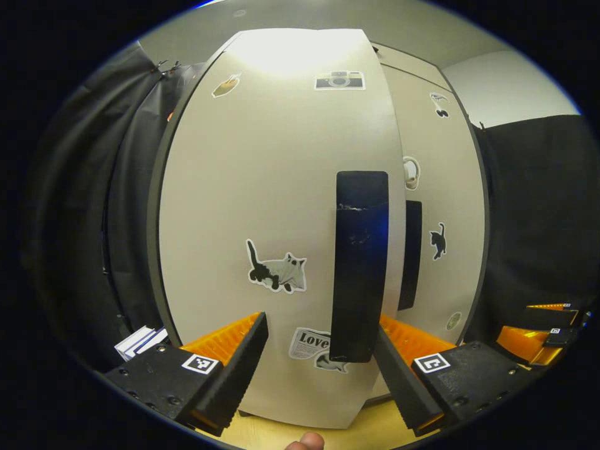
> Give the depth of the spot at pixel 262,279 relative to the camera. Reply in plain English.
From the lens, the spot at pixel 262,279 is about 151 millimeters away.
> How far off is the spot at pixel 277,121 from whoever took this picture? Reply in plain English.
The distance from the camera to the spot at pixel 277,121 is 154 millimeters.
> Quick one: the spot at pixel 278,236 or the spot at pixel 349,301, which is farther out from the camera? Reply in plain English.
Measured from the camera, the farther of the spot at pixel 349,301 and the spot at pixel 278,236 is the spot at pixel 278,236.
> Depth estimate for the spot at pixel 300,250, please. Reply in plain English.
The scene depth at the spot at pixel 300,250 is 145 millimeters.
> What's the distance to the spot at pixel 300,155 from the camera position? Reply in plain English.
The range from the camera to the spot at pixel 300,155 is 148 millimeters.
